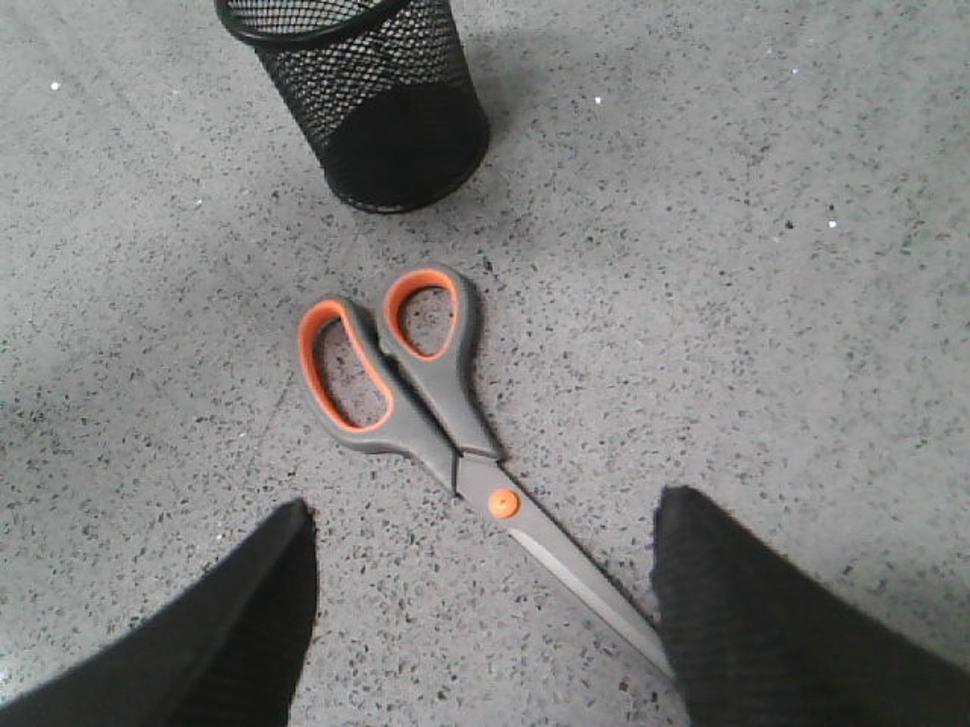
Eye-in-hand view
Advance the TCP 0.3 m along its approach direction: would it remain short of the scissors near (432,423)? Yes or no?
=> no
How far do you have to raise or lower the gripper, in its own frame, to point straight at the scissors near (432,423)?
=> down 0.050 m
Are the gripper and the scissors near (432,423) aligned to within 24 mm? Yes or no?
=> no
